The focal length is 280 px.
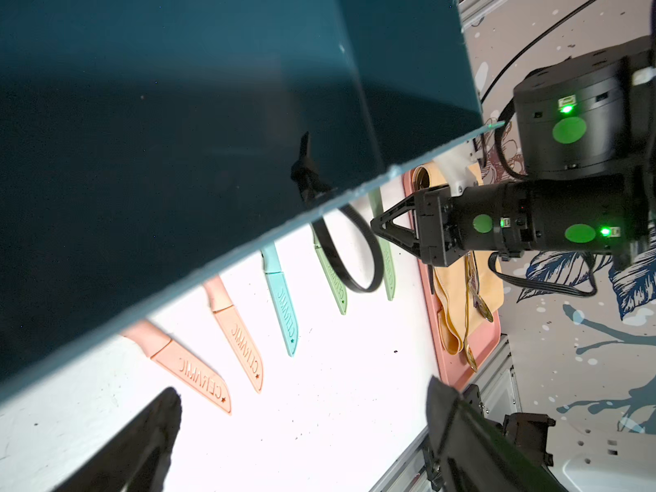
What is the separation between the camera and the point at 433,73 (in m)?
0.142

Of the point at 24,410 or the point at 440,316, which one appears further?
the point at 440,316

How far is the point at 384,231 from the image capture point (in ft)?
0.952

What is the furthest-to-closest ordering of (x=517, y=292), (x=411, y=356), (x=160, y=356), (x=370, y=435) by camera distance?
(x=517, y=292) > (x=411, y=356) > (x=370, y=435) > (x=160, y=356)

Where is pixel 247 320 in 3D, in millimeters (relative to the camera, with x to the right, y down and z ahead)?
(-80, 68, 265)

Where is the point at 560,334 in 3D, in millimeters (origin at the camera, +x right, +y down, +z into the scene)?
(509, 183, 662)

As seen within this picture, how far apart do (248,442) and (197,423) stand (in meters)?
0.055

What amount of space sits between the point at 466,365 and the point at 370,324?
0.286 m

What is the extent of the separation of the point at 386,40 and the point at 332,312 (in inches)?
10.43

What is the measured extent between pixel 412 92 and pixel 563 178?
0.113m

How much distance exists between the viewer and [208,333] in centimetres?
23.8

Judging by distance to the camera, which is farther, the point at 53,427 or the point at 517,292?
the point at 517,292

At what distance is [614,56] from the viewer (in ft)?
0.539

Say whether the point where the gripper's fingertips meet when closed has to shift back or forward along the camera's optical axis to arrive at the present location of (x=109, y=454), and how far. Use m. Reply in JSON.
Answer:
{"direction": "back", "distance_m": 0.034}

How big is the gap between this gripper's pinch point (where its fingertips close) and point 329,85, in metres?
0.141

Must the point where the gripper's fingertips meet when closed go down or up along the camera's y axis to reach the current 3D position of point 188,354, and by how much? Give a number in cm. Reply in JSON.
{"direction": "down", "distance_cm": 3.6}

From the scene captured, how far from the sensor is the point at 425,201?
24.6 centimetres

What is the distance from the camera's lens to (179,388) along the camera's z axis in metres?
0.219

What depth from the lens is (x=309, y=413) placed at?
0.999 ft

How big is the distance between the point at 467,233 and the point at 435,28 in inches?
6.22

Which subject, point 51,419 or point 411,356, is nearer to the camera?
point 51,419

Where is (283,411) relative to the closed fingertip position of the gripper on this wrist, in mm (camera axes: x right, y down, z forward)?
(-39, 110, 187)

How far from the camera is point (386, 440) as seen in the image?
38.8 cm

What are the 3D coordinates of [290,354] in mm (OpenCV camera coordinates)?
(-42, 107, 293)

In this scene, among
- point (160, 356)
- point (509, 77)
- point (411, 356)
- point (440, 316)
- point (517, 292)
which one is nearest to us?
point (160, 356)

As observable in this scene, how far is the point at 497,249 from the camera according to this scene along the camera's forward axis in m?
0.236

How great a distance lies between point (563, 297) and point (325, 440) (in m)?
0.617
